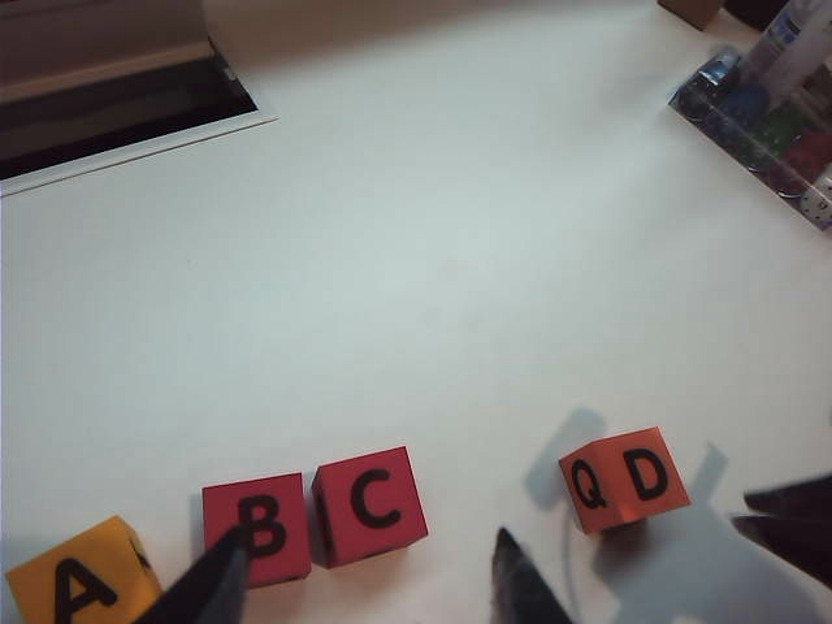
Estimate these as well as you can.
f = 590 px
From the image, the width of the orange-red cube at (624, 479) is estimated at 2.8 in.
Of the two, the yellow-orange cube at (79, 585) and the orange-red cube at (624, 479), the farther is the orange-red cube.
